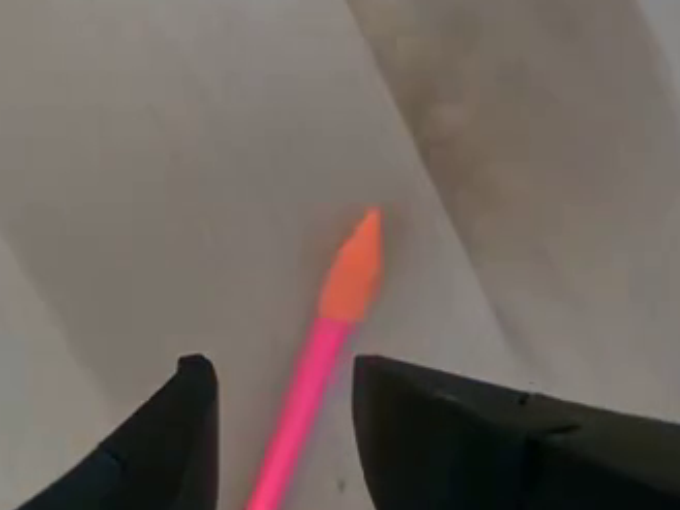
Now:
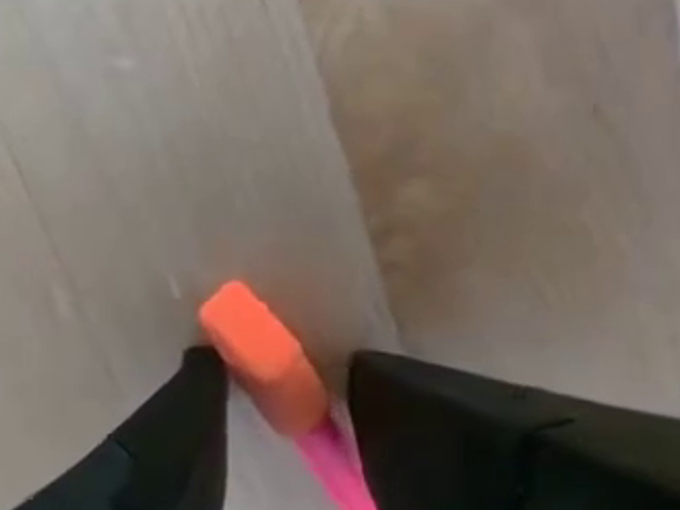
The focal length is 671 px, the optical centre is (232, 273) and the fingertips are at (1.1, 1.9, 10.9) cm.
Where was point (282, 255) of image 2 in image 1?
[369, 185]
